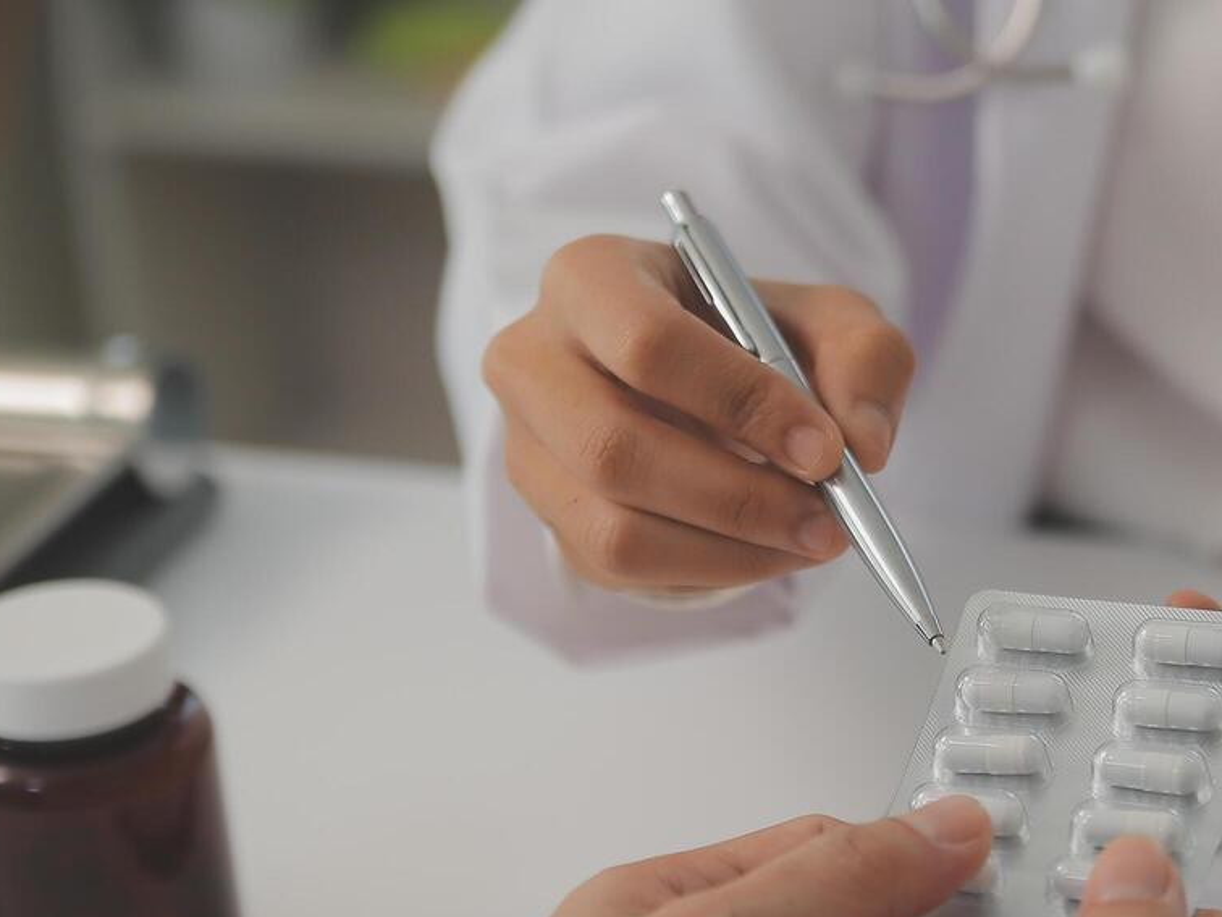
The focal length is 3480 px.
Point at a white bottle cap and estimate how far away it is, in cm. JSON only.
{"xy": [62, 662], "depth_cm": 79.4}
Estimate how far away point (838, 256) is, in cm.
107.7
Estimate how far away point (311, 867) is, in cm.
94.2
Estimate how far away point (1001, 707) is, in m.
0.750
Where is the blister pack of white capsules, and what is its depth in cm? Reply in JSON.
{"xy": [1083, 743], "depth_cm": 74.7}
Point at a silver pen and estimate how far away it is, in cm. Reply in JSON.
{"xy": [784, 359], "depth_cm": 83.6}
